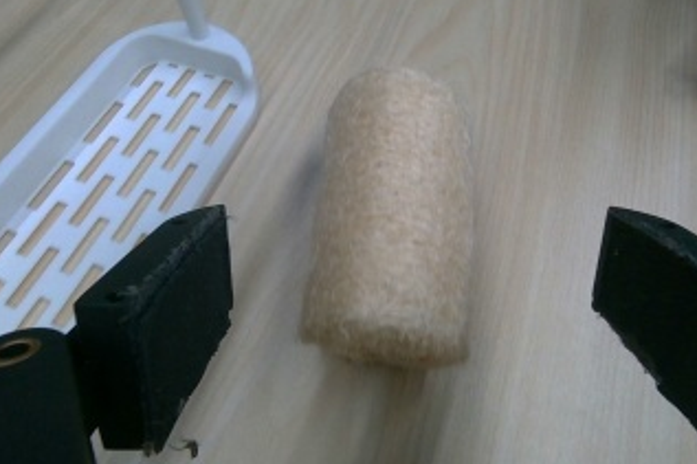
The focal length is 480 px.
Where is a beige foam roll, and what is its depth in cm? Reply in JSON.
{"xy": [390, 229], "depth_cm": 12.0}
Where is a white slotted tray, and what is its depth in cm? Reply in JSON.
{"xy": [71, 203], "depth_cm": 17.4}
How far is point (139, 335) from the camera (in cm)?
6.3
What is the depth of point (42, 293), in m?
0.157
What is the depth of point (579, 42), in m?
0.225
